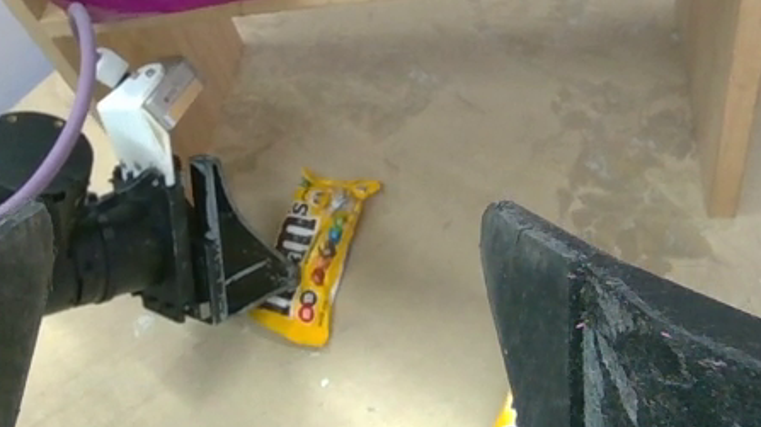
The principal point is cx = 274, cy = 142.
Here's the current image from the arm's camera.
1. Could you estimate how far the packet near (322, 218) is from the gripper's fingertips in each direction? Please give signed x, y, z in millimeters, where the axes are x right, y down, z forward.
[35, 38, 361]
